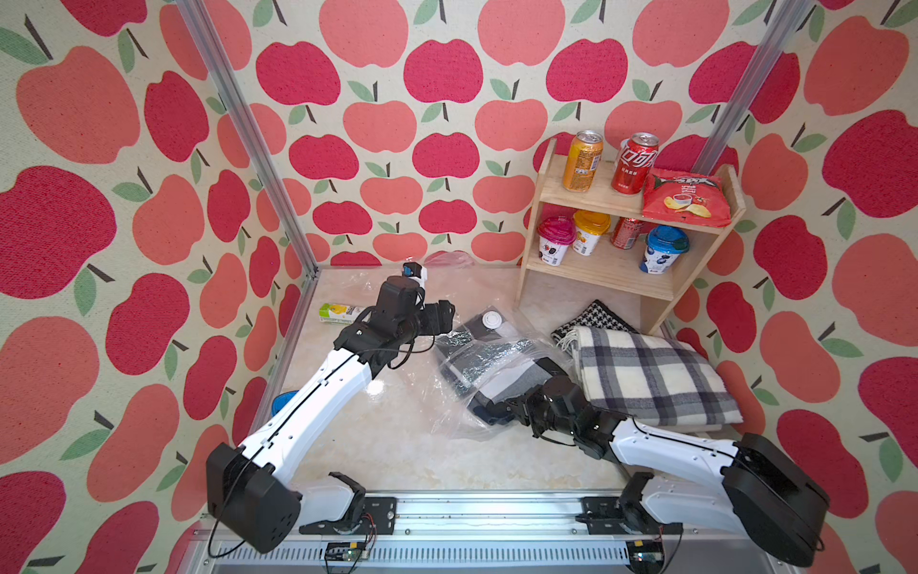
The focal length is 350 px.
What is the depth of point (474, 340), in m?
0.919
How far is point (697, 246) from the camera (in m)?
0.817
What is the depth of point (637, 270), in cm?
93.7
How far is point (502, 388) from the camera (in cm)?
89.4
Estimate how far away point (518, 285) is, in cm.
102.0
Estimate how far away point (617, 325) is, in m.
1.026
